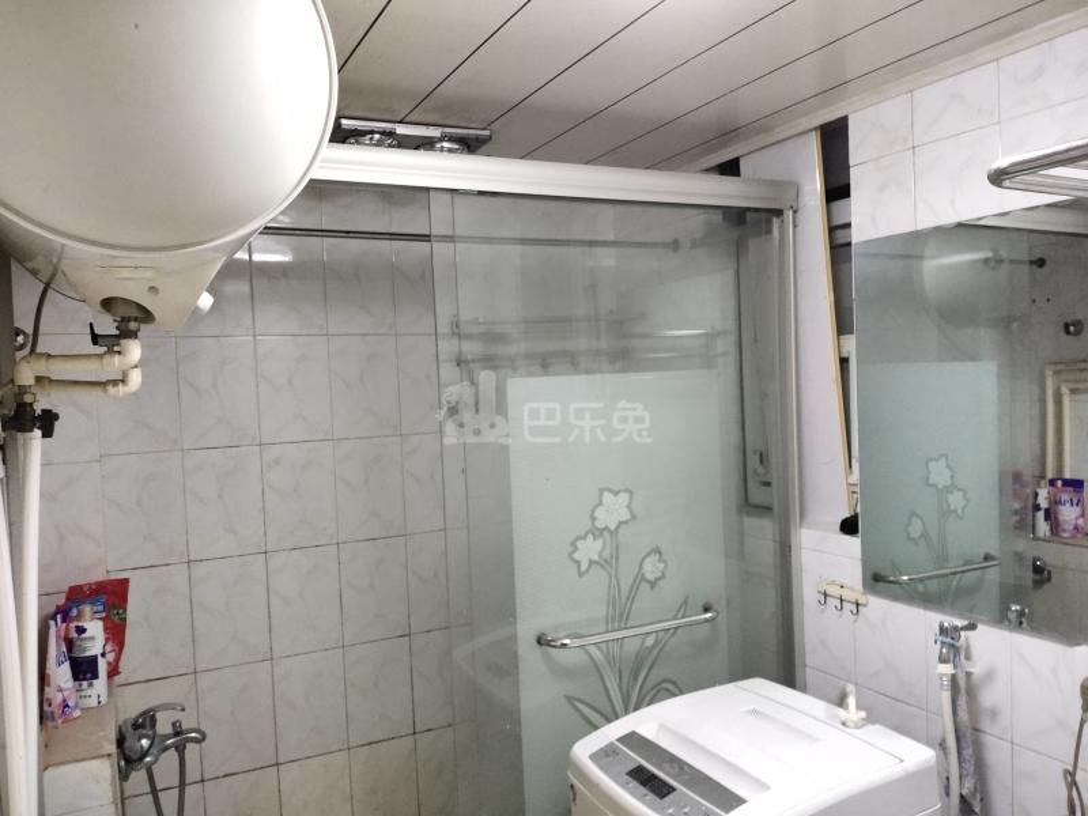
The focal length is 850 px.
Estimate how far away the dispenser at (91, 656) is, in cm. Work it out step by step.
Edge pixels: (84, 603), (91, 709)
Actual size: about 25.5 cm
Size in the image = sqrt((91 - 84)^2 + (709 - 603)^2) = 106 px
Depth = focal length * actual size / size in the image = 850 * 25.5 / 106 = 204.5 cm
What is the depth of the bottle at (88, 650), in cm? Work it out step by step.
Edge pixels: (83, 603), (92, 709)
Actual size: about 25.5 cm
Size in the image = sqrt((92 - 83)^2 + (709 - 603)^2) = 106 px
Depth = focal length * actual size / size in the image = 850 * 25.5 / 106 = 204.5 cm
